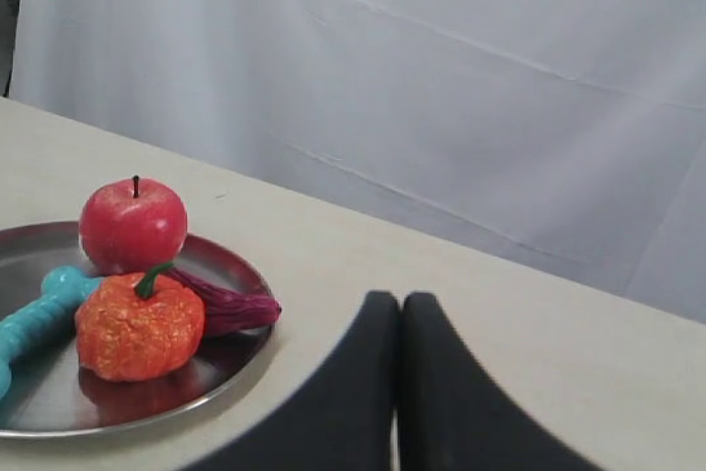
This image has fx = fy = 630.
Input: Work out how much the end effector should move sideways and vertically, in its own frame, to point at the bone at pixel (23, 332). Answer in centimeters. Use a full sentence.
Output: The sideways and vertical offset from the gripper's axis to the bone at pixel (23, 332) is 23.1 centimeters to the left and 16.4 centimeters down.
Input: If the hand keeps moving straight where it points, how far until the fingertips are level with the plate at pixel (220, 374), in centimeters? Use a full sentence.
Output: Along the gripper's pointing direction, the plate at pixel (220, 374) lies ahead of the fingertips by 25.9 centimeters.
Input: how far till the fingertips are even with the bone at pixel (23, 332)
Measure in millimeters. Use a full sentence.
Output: The axial distance from the jaws to the bone at pixel (23, 332) is 254 millimeters.
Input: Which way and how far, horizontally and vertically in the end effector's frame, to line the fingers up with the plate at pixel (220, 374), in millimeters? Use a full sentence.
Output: In the gripper's own frame, pointing the fingers straight at the plate at pixel (220, 374) calls for a shift of 111 millimeters to the left and 203 millimeters down.
